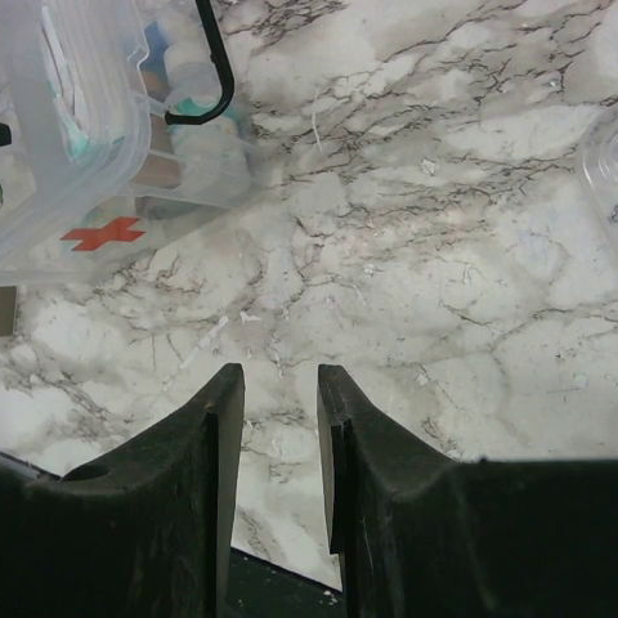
Rotating the picture 90 degrees counterclockwise, which would sit farther right, the red cross at pixel (116,231) or the black handle at pixel (219,58)? the red cross
Sweeping your eyes left to right across the picture, which one do you see second, the red cross at pixel (116,231) or the black handle at pixel (219,58)? the black handle
With pixel x increasing to the right, is the red cross at pixel (116,231)'s x-coordinate minus the image centre's x negative or positive? negative
